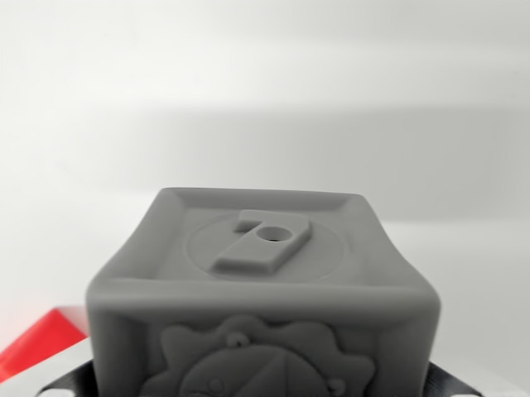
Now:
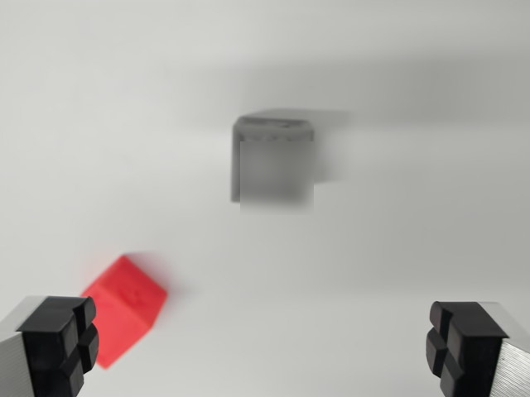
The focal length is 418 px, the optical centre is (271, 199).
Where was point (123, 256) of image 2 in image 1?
[55, 310]
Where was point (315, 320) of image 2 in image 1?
out of view
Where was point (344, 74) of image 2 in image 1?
[408, 59]
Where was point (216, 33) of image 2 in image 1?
out of view
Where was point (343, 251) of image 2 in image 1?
hidden
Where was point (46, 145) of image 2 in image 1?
out of view
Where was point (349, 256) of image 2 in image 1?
hidden
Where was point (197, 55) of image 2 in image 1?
[179, 13]
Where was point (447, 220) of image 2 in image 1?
out of view
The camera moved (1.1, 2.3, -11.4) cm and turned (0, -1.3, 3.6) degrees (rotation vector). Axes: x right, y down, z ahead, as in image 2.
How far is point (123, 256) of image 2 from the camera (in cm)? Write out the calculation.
In image 1: (55, 310)
Lens distortion: small
Corrected for the turn = (55, 310) rotated by (0, 1.3, -3.6) degrees = (74, 322)
Parallax in y = 322 - 256 = 66 px
Pixels from centre = 322 - 199 = 123 px
Depth = (focal length * move down - pixels from centre * move ahead) / parallax = (418 * 2.3 - 123 * (-11.4)) / 66 = (961.4 - (-1402.2)) / 66 = 2363.6 / 66 = 35.8 cm
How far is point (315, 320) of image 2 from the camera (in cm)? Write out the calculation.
In image 1: out of view, so can't triangulate
Depth by eye: about 37.5 cm
